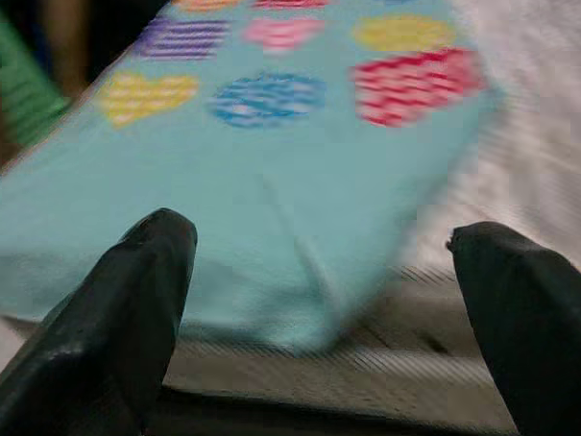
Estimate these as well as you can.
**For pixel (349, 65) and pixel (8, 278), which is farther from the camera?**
Pixel (349, 65), I'd say.

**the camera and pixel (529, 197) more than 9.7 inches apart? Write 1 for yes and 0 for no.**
1

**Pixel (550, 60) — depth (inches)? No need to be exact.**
I'd estimate 19 inches.

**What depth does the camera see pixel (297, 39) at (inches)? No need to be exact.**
The depth is 23 inches.

